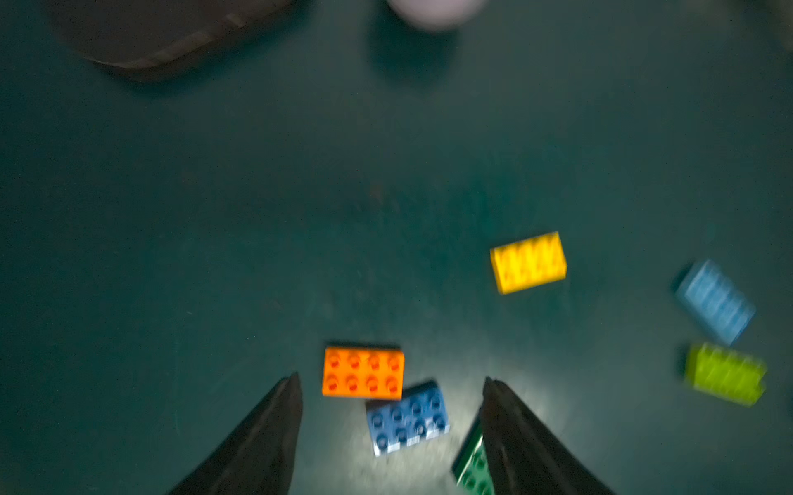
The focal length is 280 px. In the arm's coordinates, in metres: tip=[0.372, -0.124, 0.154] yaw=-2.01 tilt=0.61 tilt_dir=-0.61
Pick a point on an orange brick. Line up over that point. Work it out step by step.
Orange brick: at (364, 373)
Where the gripper would land: (374, 328)
Gap right in the picture ≈ -0.008 m
Gap up in the picture ≈ -0.032 m
Picture right, in the arm's axes = (cos(yaw), sin(yaw)) = (cos(-2.01), sin(-2.01)) = (-0.425, -0.905)
Picture up, in the arm's axes = (-sin(yaw), cos(yaw)) = (0.905, -0.425)
Move = gap right × picture right + gap up × picture up = -0.008 × (-0.425, -0.905) + (-0.032) × (0.905, -0.425) = (-0.026, 0.021) m
Goal = tip + move = (0.372, -0.124) + (-0.026, 0.021) = (0.346, -0.103) m
Length of the move = √((-0.026)² + 0.021²) = 0.033 m
Lined up before the move (within 0.02 m)? 0.033 ≥ 0.02, so no
